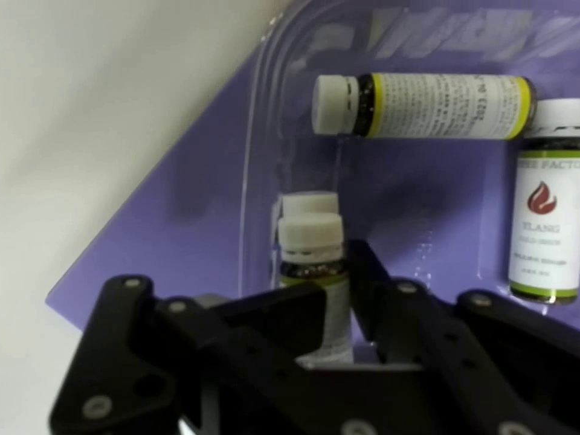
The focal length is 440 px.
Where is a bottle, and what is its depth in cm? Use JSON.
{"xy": [554, 156], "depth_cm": 17.2}
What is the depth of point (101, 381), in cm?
8.7
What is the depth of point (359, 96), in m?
0.16
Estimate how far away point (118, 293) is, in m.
0.12
